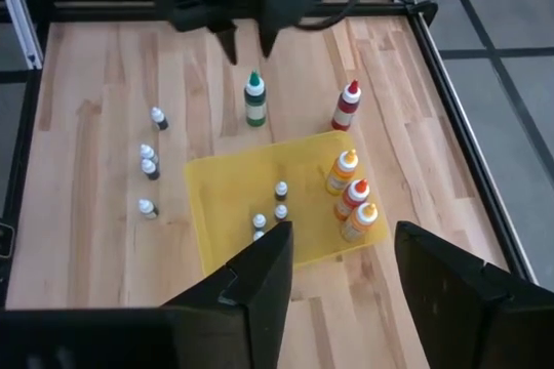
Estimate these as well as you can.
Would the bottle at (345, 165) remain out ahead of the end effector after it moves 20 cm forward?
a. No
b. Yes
b
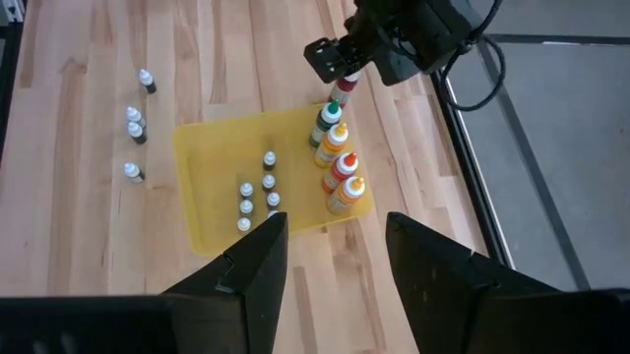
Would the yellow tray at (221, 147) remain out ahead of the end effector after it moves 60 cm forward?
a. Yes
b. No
b
